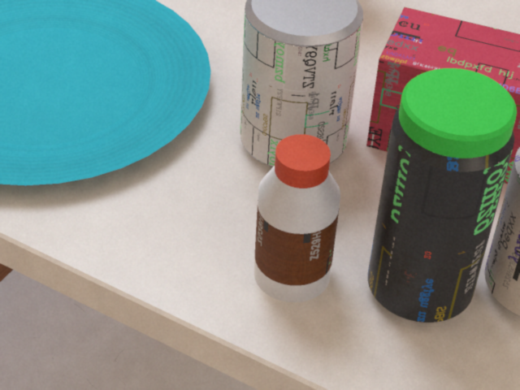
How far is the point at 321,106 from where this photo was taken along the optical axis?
2.238 feet

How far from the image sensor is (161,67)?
0.783m

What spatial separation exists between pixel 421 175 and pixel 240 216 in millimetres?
168

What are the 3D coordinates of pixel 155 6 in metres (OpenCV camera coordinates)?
(-0.080, -0.144, 0.830)

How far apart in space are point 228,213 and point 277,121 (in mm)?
66

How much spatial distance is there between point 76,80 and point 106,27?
65 mm

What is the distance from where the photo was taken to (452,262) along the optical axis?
1.940 feet

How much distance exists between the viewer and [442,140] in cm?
53.6

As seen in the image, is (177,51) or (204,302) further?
(177,51)

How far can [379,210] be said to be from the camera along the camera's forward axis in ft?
1.991

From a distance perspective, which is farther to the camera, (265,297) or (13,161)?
(13,161)

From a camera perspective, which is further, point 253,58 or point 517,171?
point 253,58

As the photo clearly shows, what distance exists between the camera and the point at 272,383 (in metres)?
0.616

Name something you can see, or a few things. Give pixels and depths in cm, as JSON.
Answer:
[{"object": "can", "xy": [298, 72], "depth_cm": 66.1}]

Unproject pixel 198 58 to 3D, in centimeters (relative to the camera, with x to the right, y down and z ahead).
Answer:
(-4.5, -9.9, 78.6)

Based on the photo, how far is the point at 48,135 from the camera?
73.3cm

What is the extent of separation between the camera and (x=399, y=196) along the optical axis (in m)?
0.574

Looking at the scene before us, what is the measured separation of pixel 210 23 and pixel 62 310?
89.2 cm
